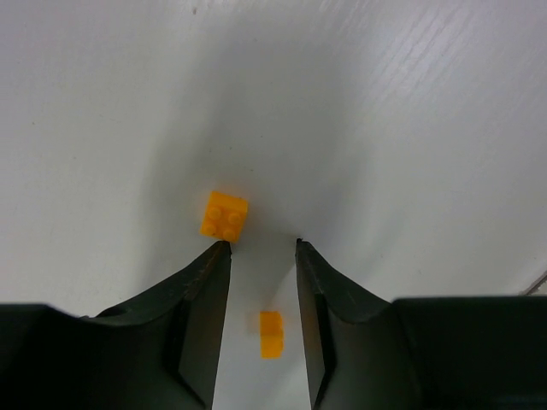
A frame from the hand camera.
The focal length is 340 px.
Operator: camera to the orange brick at <225, 214> distance pls
(in centimetres) No need to be exact. Format: JSON
Robot: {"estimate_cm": 14}
